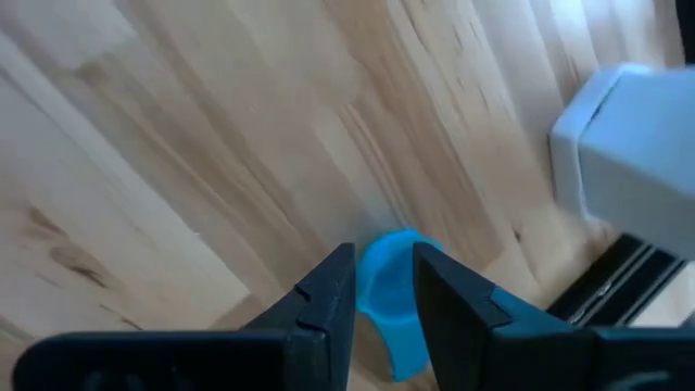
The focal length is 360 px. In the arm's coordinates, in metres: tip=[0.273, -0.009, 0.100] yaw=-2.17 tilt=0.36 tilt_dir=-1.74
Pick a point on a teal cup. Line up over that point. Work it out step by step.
Teal cup: at (388, 310)
Going straight down, the gripper lands at: (310, 188)
Offset right in the picture ≈ 0.044 m
Offset up in the picture ≈ -0.078 m
Picture right, in the arm's axes = (cos(yaw), sin(yaw)) = (cos(-2.17), sin(-2.17)) = (-0.564, -0.826)
Picture up, in the arm's axes = (-sin(yaw), cos(yaw)) = (0.826, -0.564)
Move = offset right · picture right + offset up · picture up = 0.044 · (-0.564, -0.826) + (-0.078) · (0.826, -0.564) = (-0.089, 0.008) m
Target = tip + move = (0.273, -0.009) + (-0.089, 0.008) = (0.184, -0.001) m
Distance to move = √((-0.089)² + 0.008²) = 0.089 m
Lined up before moving (within 0.02 m)? 0.089 ≥ 0.02, so no
